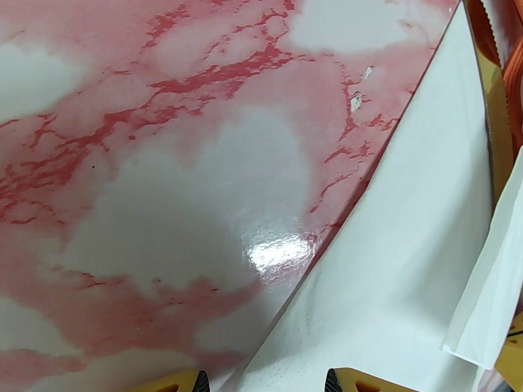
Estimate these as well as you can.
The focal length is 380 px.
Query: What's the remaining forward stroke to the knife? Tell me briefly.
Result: 6.5 cm.
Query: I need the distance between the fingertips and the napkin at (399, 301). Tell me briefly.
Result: 6.4 cm in a straight line.
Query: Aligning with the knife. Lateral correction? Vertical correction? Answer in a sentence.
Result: It needs 9.0 cm to the right and 9.1 cm up.
